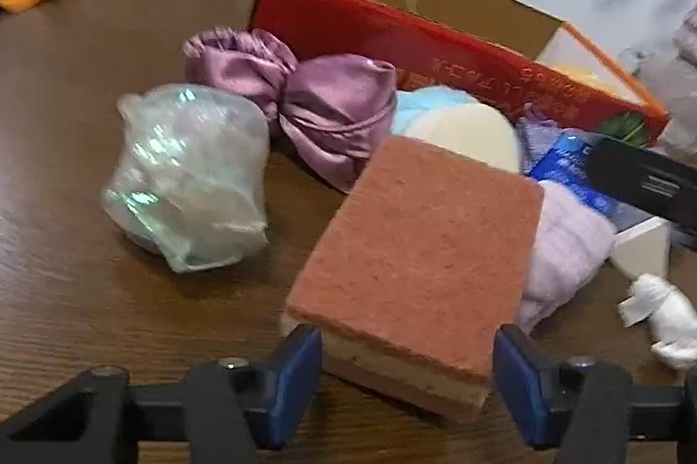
Sliding the reddish sponge block at (411,281) over to the purple satin scrunchie at (334,106) would move it in the image in this vertical direction: up.
Pushing the purple satin scrunchie at (334,106) to the reddish sponge block at (411,281) moves it, in depth from the camera, closer
